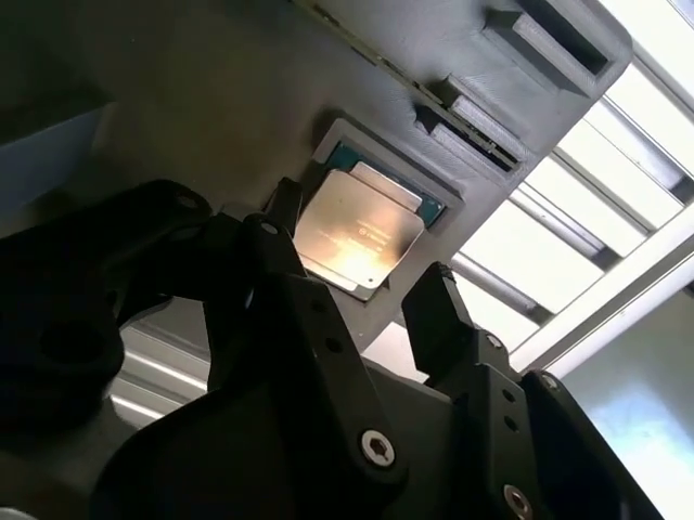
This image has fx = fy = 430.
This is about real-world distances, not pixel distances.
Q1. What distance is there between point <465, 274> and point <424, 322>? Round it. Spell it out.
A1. seven centimetres

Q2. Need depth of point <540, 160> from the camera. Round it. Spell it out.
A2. sixteen centimetres

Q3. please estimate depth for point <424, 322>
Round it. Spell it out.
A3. fourteen centimetres

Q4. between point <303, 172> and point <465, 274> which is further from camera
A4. point <465, 274>

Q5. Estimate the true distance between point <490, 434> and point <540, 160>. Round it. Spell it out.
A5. twelve centimetres

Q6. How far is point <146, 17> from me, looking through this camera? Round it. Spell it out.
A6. fourteen centimetres

